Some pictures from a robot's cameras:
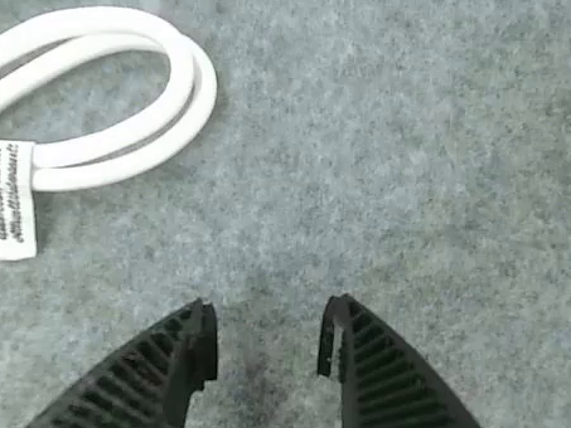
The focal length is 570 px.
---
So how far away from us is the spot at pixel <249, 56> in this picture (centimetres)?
Approximately 14.5 centimetres

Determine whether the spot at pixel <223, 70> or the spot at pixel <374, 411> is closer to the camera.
The spot at pixel <374, 411>

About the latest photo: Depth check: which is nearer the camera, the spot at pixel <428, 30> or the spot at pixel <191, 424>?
The spot at pixel <191, 424>

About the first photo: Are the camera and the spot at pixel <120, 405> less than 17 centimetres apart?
Yes

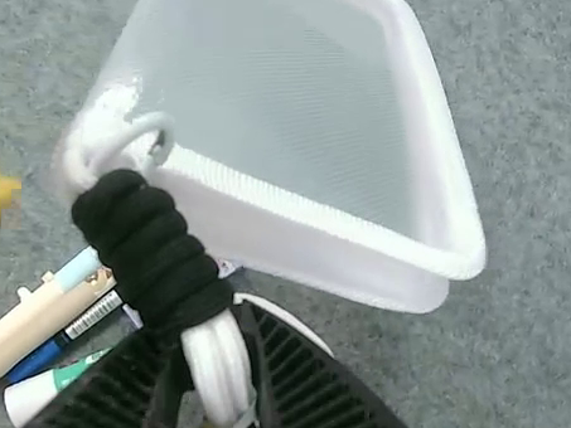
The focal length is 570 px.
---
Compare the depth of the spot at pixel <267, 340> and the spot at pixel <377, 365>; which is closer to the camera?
The spot at pixel <267, 340>

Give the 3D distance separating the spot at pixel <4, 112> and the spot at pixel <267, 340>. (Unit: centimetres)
Approximately 21.6 centimetres

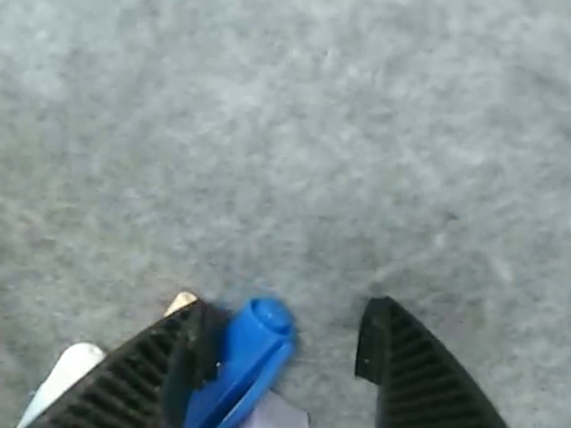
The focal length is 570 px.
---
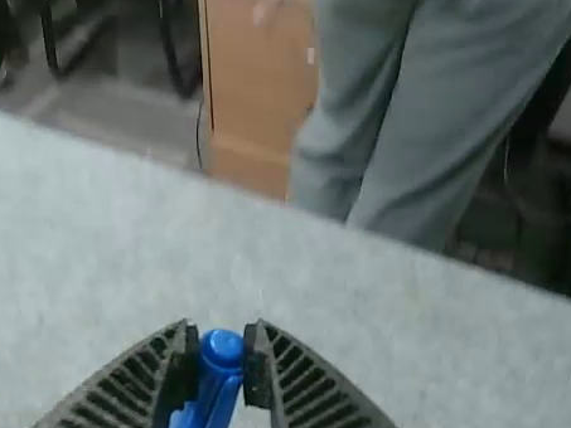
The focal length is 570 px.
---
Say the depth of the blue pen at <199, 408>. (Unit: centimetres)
Approximately 13.2 centimetres

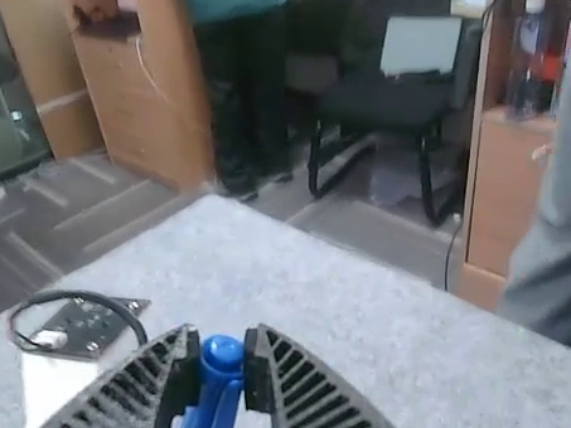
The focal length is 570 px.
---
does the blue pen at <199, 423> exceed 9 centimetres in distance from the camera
Yes

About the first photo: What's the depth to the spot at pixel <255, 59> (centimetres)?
Approximately 14.5 centimetres

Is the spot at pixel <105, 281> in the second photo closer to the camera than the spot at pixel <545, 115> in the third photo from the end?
No

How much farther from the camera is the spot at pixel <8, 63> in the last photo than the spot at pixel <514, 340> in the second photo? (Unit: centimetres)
190.4 centimetres

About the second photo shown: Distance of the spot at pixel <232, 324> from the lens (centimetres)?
Approximately 10.4 centimetres

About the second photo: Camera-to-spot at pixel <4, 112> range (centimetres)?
Approximately 26.7 centimetres

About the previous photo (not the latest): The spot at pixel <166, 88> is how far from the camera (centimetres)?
Approximately 178.2 centimetres

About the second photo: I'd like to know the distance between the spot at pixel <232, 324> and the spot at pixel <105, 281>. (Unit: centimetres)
Approximately 16.5 centimetres

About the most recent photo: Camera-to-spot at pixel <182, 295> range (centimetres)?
Approximately 62.1 centimetres

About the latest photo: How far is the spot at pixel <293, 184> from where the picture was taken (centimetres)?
Approximately 205.0 centimetres

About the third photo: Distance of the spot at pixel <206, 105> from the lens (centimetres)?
Approximately 10.8 centimetres

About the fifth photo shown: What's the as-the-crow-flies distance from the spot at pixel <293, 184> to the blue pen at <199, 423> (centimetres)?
Approximately 192.9 centimetres

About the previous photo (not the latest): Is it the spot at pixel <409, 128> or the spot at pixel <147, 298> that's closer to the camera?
The spot at pixel <147, 298>

